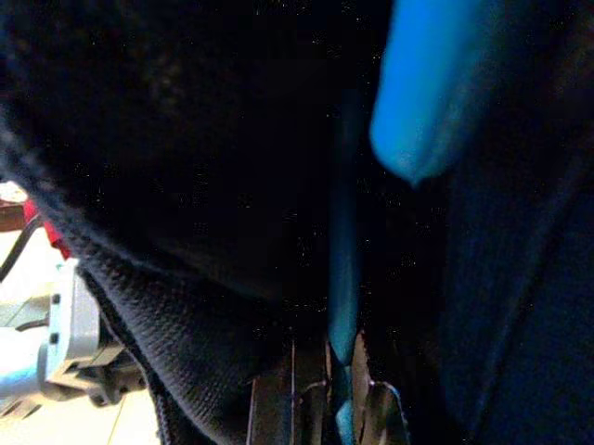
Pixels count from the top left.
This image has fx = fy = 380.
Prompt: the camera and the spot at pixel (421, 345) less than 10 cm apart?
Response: Yes.

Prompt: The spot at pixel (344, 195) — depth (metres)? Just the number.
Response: 0.062

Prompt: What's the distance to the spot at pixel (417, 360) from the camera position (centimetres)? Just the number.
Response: 6.6

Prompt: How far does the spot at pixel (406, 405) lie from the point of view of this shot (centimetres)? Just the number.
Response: 6.3

